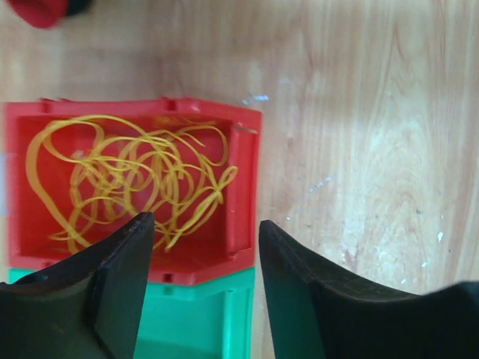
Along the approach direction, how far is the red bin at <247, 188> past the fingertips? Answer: ~0.07 metres
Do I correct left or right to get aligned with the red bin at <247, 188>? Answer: right
